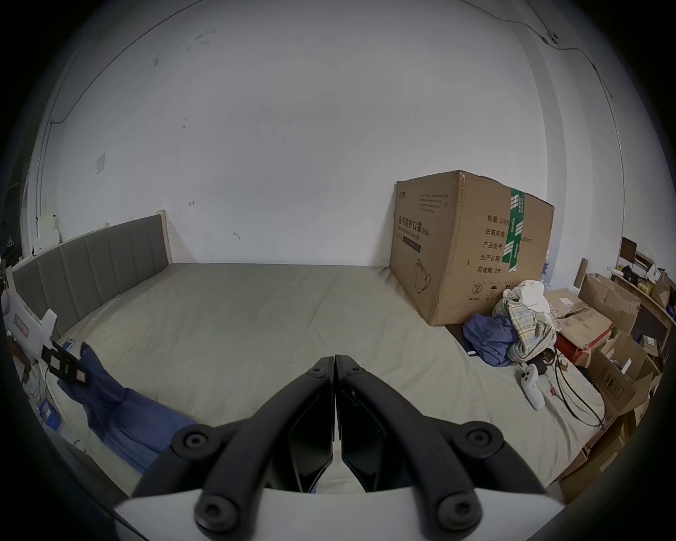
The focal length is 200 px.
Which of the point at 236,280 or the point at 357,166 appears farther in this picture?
the point at 357,166

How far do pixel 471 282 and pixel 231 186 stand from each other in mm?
1266

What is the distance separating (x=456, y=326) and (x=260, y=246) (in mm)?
1081

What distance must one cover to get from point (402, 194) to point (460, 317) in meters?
0.647

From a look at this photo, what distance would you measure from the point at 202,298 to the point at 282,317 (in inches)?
15.24

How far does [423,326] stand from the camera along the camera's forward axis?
2.006ft

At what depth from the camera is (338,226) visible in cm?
111.1

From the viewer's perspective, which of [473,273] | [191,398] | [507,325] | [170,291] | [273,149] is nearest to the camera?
[191,398]

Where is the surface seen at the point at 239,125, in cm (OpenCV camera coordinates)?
(-57.3, -85.0, 87.3)

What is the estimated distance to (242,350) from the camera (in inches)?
18.53

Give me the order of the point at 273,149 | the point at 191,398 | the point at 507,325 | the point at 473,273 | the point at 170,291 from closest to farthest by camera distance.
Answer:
the point at 191,398, the point at 507,325, the point at 473,273, the point at 170,291, the point at 273,149

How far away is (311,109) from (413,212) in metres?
0.799

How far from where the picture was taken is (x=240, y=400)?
327mm

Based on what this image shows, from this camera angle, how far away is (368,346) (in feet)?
1.713

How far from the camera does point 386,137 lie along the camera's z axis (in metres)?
0.932

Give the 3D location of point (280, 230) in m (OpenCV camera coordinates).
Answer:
(-0.330, -0.236, 1.107)

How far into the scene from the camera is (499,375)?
1.218 ft

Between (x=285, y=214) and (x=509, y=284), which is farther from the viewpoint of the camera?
(x=285, y=214)

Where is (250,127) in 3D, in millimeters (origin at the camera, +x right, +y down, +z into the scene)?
(-501, -823, 885)

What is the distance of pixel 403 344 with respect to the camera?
1.724ft

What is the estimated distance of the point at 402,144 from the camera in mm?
946

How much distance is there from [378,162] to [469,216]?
2.248ft

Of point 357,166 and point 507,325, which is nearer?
point 507,325
